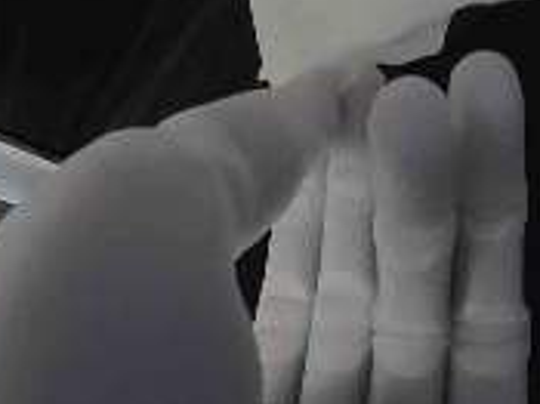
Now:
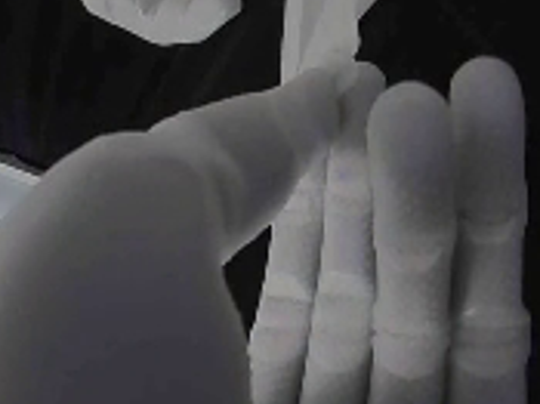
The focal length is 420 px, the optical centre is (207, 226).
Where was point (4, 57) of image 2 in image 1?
out of view
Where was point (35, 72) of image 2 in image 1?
[1, 39]
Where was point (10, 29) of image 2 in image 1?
out of view
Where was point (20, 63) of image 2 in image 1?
out of view
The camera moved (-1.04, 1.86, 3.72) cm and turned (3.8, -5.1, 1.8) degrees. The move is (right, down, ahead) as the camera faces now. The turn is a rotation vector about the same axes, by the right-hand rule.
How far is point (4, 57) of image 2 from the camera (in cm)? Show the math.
Same point in image 1: out of view, so can't triangulate
Depth: about 126.0 cm
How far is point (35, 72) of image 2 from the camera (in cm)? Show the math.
Same point in image 1: (1, 39)
Lens distortion: too large to triangulate
Depth: about 132.5 cm
